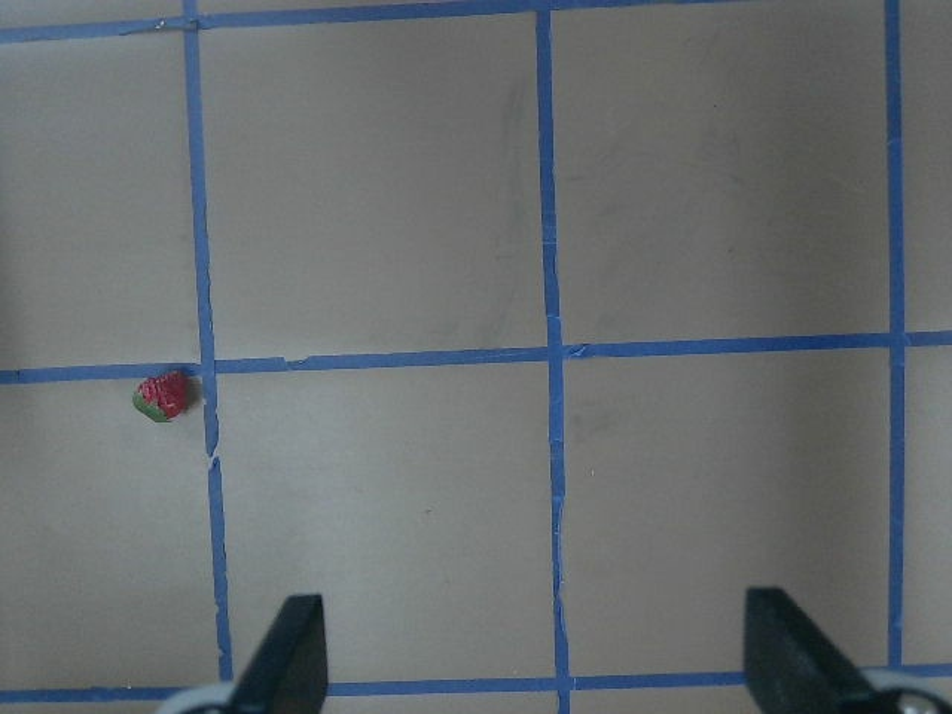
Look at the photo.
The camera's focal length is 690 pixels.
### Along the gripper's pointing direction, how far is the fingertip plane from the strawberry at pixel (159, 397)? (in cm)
29.7 cm or so.

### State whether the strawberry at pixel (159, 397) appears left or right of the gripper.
Should be left.

